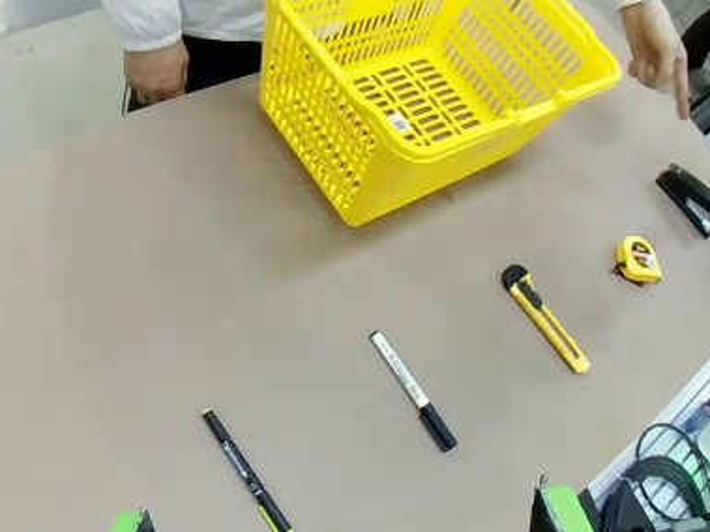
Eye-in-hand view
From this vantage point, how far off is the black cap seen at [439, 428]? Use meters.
0.641 meters
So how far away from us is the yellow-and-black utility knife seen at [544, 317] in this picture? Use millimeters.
743 millimeters
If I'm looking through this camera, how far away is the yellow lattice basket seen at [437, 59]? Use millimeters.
879 millimeters
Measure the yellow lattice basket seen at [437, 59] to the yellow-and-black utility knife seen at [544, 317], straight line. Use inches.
14.7 inches
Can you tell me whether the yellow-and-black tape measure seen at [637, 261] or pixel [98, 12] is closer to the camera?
the yellow-and-black tape measure seen at [637, 261]
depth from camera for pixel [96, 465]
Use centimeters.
52.6 centimeters
